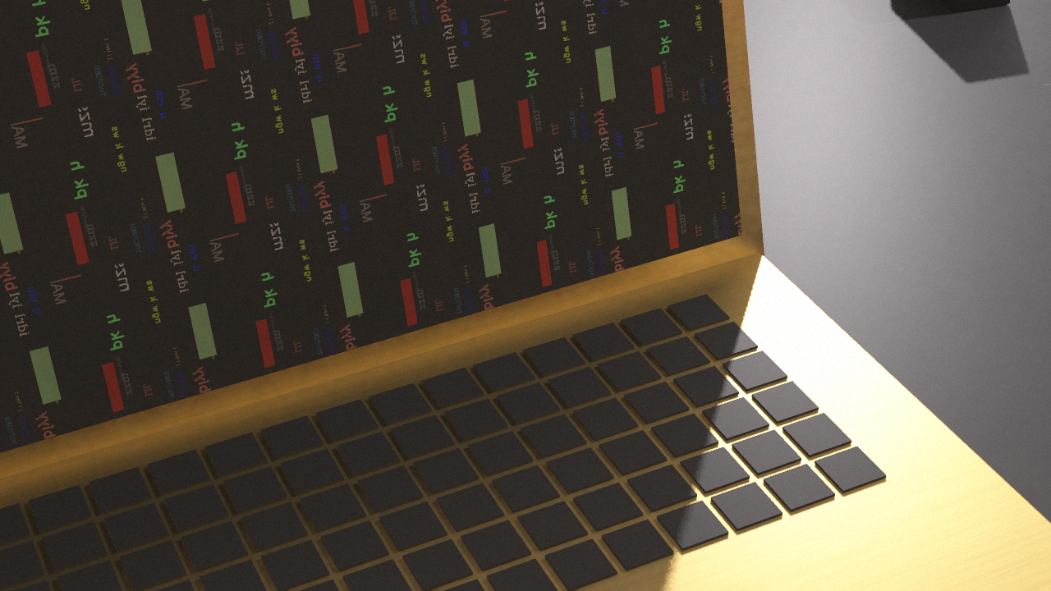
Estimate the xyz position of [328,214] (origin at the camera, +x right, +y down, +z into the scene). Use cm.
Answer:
(-6.5, -2.7, 57.7)

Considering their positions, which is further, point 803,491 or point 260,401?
point 260,401

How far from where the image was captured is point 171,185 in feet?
1.810

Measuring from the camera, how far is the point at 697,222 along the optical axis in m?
0.637

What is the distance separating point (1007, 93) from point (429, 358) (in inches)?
12.52

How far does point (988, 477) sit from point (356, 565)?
19.8cm

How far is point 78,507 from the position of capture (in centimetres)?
54.4

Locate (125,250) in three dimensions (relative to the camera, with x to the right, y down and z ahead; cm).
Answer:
(-12.6, -1.4, 55.2)

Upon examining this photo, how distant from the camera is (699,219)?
0.637m

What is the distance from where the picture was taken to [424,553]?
52.4cm

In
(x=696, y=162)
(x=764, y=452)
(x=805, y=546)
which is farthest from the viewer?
(x=696, y=162)

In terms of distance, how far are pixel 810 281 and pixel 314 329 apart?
0.191 m

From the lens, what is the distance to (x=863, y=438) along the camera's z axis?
1.851 ft

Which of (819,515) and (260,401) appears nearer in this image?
(819,515)

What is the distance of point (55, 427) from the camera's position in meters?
0.560

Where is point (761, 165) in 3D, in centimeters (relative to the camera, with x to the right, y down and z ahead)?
(9.8, -5.4, 72.8)

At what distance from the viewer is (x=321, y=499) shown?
0.545 meters

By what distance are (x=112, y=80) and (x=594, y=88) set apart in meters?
0.165

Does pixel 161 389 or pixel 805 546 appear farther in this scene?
pixel 161 389

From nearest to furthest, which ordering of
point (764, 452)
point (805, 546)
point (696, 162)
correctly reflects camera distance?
point (805, 546) → point (764, 452) → point (696, 162)

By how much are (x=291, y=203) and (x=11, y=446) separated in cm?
11.7

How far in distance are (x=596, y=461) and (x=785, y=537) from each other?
0.216ft

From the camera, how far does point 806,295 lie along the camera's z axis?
651 millimetres
